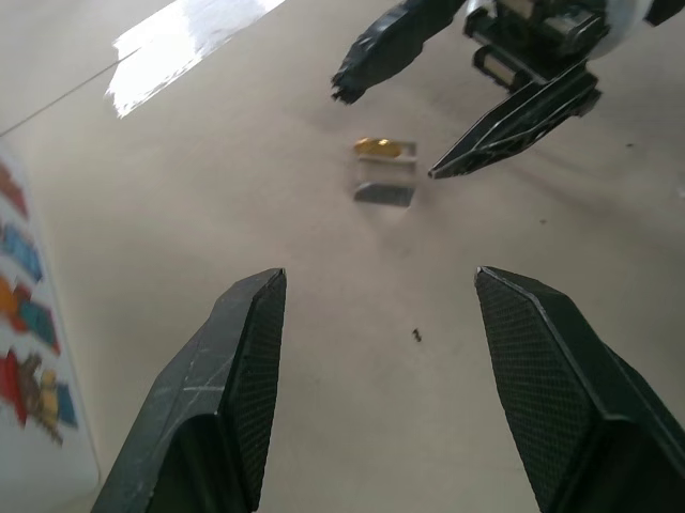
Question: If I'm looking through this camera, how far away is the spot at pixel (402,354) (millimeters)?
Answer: The depth is 185 mm.

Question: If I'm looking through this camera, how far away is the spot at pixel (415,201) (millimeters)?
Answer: The depth is 222 mm.

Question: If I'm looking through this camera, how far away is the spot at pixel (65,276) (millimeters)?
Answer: The depth is 192 mm.

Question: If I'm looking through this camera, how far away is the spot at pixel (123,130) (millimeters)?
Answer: The depth is 236 mm.

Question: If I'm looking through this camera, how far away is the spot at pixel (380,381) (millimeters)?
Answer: The depth is 177 mm.

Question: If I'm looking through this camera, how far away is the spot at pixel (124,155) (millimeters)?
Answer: The depth is 227 mm.

